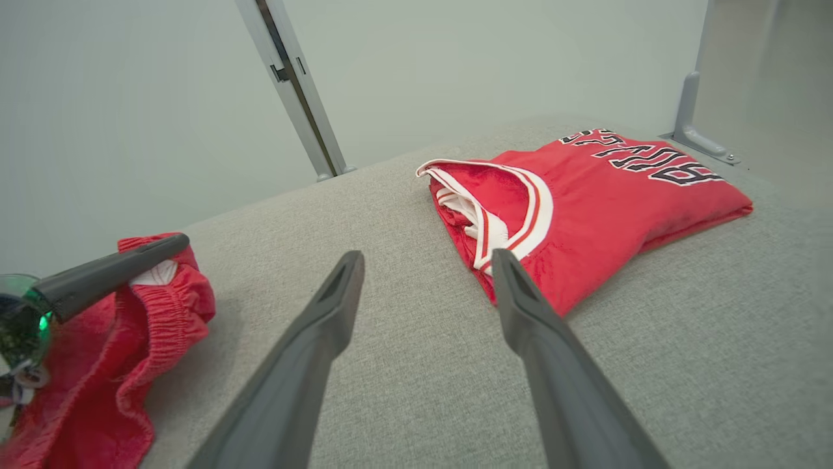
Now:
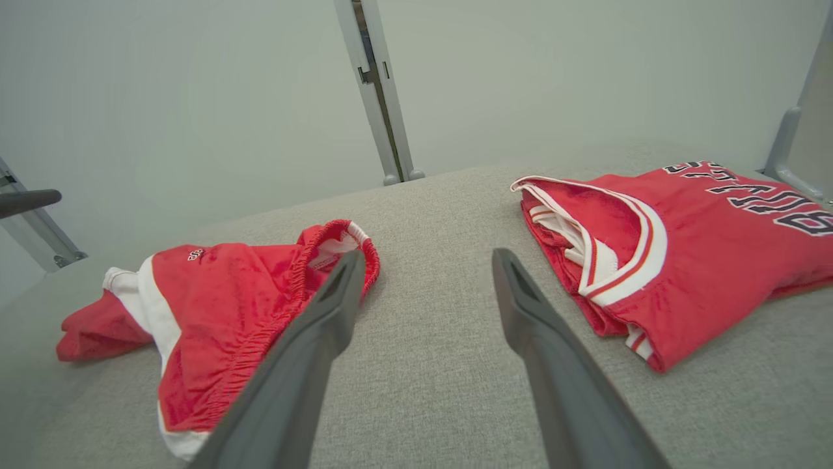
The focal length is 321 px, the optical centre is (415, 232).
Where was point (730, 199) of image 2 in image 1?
[612, 161]
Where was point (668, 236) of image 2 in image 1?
[554, 203]
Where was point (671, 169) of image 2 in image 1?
[566, 140]
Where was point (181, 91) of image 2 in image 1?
[77, 107]
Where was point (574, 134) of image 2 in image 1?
[498, 116]
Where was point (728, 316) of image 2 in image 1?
[602, 270]
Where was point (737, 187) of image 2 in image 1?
[621, 149]
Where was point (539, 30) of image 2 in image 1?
[451, 16]
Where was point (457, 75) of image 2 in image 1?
[377, 66]
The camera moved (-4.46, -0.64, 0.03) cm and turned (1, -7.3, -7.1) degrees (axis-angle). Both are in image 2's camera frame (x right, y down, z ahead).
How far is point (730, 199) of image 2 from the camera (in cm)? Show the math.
In image 1: (612, 161)
Lens distortion: too large to triangulate
Depth ≈ 24.2 cm
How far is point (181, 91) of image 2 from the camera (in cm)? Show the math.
In image 1: (77, 107)
Lens distortion: too large to triangulate
Depth ≈ 73.1 cm
